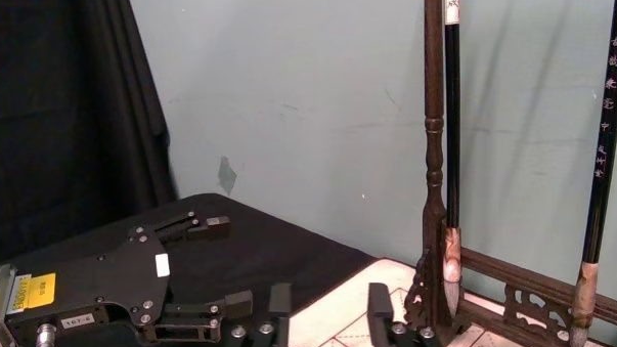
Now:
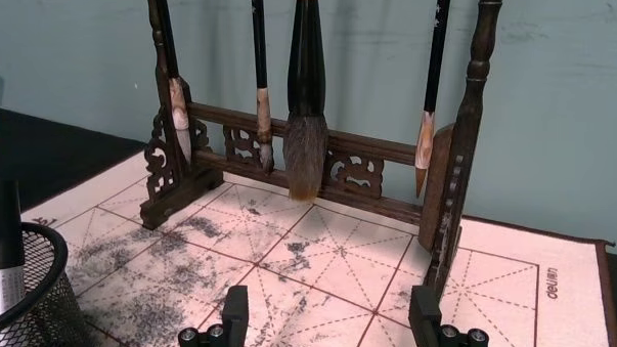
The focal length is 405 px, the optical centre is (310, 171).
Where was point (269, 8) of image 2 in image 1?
[549, 133]
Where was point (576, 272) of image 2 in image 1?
out of view
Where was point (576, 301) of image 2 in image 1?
out of view
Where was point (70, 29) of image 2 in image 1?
[304, 138]
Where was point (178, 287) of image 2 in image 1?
out of view
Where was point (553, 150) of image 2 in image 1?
out of view
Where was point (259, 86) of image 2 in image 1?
[587, 260]
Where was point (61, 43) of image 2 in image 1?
[294, 149]
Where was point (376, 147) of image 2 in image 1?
out of view
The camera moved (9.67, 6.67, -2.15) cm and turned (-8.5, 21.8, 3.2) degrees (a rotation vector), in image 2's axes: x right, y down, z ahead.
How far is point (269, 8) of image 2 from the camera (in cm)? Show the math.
In image 1: (549, 133)
Lens distortion: small
Without the rotation = (549, 133) rotated by (8.5, -21.8, -3.2) degrees = (372, 72)
Parallax in x = 372 − 269 = 103 px
Pixels from centre = 372 − 310 = 62 px
Depth = (focal length × move right − pixels from centre × move ahead) ÷ parallax = (405 × 9.67 − 62 × (-2.15)) ÷ 103 = (3916.35 − (-133.3)) ÷ 103 = 4049.65 ÷ 103 = 39.3 cm
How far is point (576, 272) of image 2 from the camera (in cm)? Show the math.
In image 1: out of view, so can't triangulate
Estimated depth ≈ 29.9 cm
